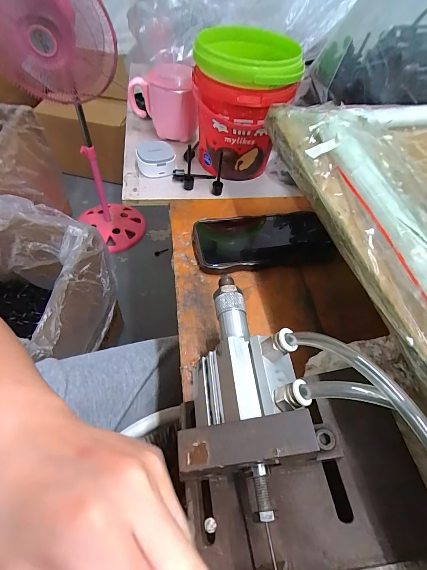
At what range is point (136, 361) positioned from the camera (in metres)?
0.448

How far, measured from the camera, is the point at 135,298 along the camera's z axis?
47.85 inches

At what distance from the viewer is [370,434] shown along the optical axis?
206 mm

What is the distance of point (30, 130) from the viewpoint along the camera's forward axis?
3.471 ft

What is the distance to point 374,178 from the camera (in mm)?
219

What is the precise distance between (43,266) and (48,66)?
55.7 centimetres

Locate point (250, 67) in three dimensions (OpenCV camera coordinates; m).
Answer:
(0.040, -0.239, 0.336)

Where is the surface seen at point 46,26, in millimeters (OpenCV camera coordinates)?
(-410, -635, 753)

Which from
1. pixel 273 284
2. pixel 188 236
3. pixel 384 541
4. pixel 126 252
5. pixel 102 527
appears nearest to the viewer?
pixel 102 527

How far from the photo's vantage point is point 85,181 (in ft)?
5.038

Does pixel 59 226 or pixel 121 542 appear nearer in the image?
pixel 121 542

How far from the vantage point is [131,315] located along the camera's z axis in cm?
124.4

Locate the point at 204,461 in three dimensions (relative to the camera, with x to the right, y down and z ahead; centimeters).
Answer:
(-0.5, 8.8, 15.3)

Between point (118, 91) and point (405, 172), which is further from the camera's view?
point (118, 91)

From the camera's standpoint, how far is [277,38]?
0.382m

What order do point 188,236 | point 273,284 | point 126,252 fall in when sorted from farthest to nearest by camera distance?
point 126,252
point 188,236
point 273,284

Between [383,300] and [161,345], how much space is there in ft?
1.191

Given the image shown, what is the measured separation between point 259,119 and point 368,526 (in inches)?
15.85

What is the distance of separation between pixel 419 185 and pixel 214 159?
0.280 meters

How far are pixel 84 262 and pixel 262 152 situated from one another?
44.9 cm

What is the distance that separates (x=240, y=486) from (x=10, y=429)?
143 mm

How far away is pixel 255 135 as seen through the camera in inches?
15.77

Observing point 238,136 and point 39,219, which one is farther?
point 39,219
